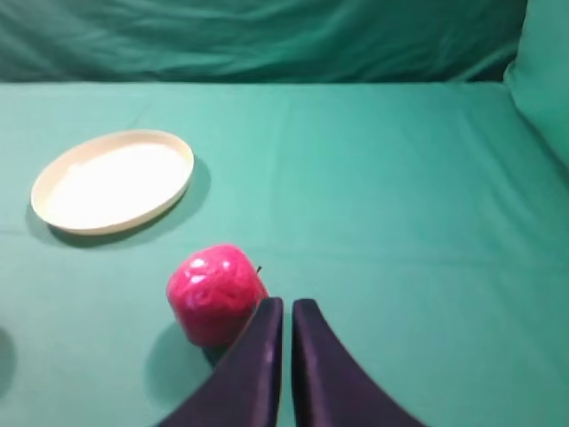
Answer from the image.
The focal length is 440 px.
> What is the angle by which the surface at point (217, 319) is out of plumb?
21 deg
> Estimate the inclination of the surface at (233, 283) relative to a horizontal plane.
35 deg
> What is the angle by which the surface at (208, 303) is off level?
46 deg
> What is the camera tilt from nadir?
47 deg
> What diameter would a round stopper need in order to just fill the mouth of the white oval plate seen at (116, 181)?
18cm
